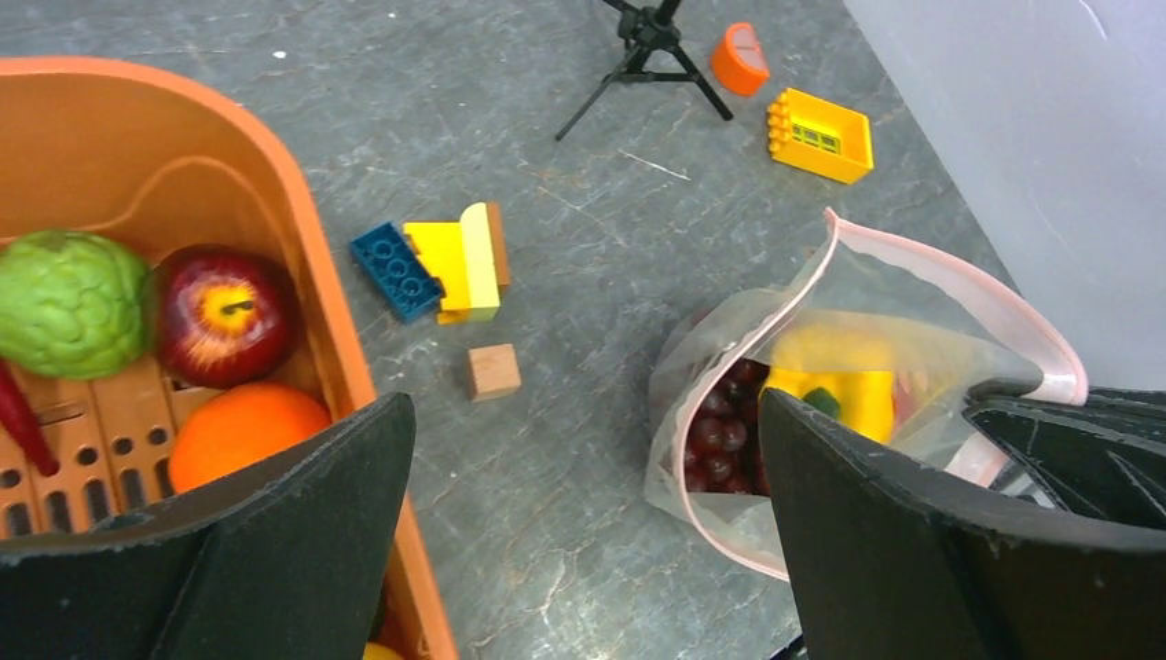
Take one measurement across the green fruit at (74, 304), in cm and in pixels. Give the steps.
Physical span: about 7.0 cm
Endpoints: (74, 231), (74, 377)
Span in pixels = 377 - 231 = 146 px
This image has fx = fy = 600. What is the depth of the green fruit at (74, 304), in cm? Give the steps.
Depth = focal length * physical span / span in pixels = 600 * 7.0 / 146 = 28.8 cm
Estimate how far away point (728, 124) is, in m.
0.577
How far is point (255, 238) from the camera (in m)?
0.308
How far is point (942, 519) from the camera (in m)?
0.072
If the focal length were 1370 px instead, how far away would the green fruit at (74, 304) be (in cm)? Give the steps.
Depth = focal length * physical span / span in pixels = 1370 * 7.0 / 146 = 65.7 cm
